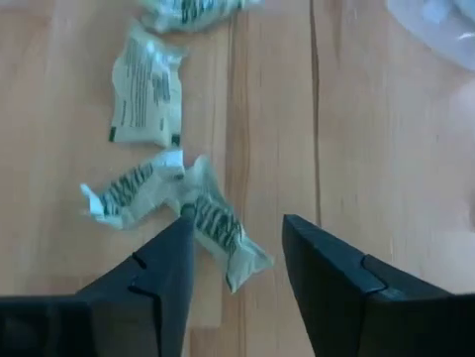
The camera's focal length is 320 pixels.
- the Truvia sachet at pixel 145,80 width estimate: 0.030 m
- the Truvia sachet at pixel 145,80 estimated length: 0.053 m
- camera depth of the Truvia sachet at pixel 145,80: 0.142 m
